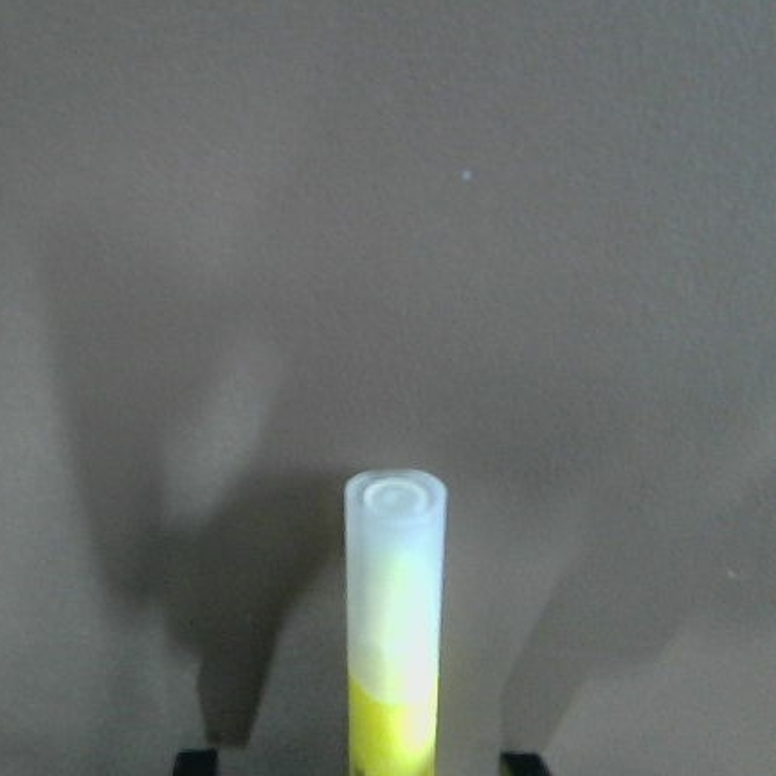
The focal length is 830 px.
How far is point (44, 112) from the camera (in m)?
0.117
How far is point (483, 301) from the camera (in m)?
0.126
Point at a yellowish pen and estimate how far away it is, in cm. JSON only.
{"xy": [397, 506], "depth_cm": 13.0}
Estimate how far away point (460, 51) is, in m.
0.112
